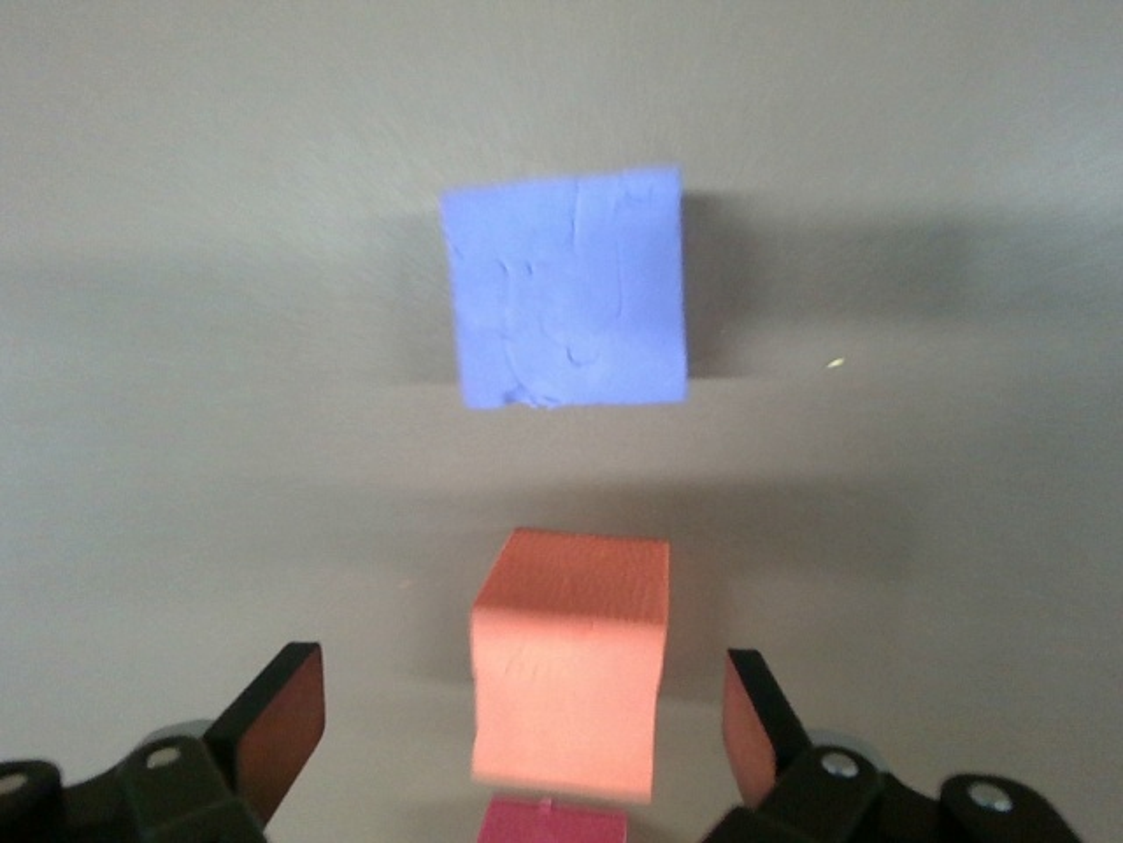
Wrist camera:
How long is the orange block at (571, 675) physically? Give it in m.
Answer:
Estimated 0.086 m.
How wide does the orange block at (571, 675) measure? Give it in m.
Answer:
It's about 0.060 m across.
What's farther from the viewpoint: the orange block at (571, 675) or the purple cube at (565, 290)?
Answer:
I think the orange block.
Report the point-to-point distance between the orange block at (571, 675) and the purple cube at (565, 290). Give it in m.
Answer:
That's roughly 0.117 m.
